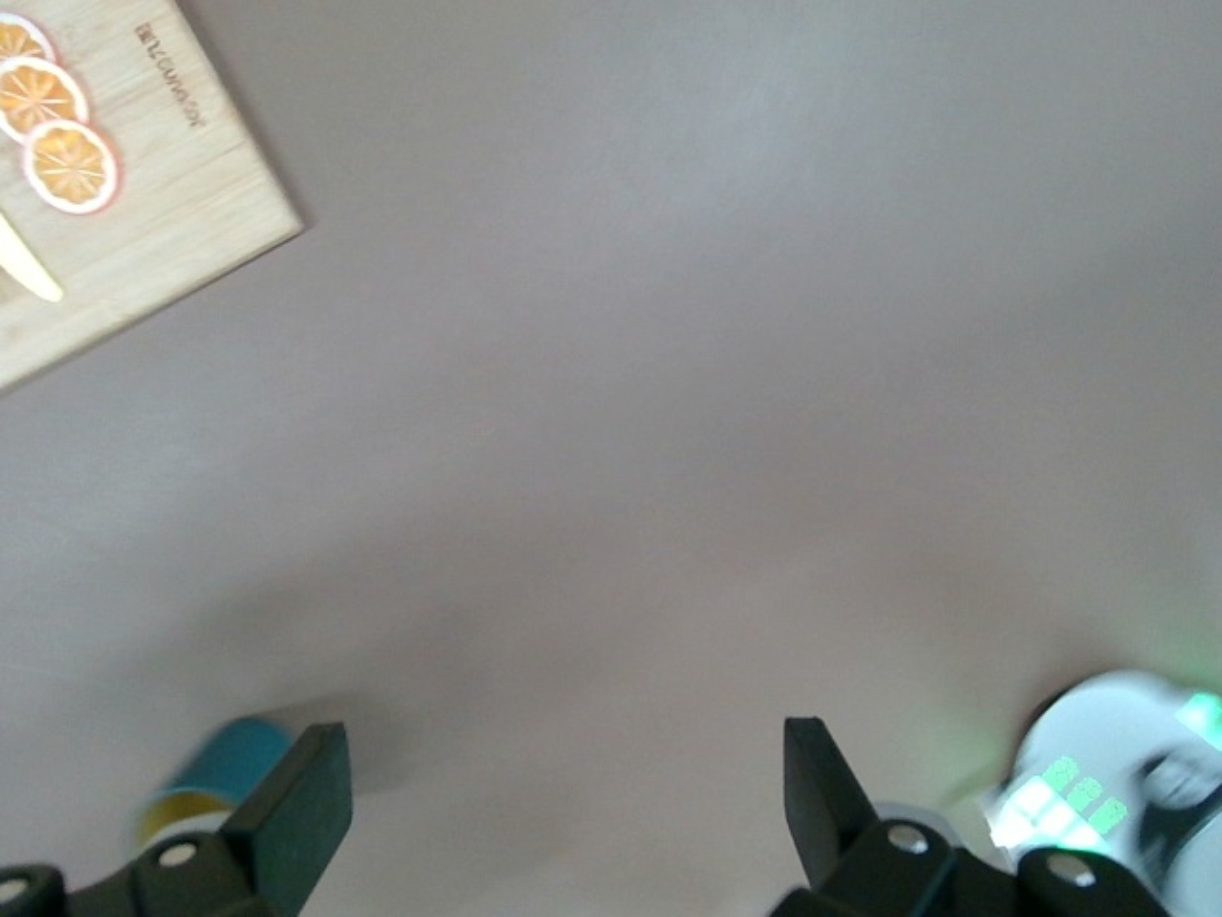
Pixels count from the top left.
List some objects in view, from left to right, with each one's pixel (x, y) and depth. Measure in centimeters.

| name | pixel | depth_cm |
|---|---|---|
| wooden cutting board | [195, 199] | 50.4 |
| blue and yellow cylinder | [224, 770] | 51.3 |

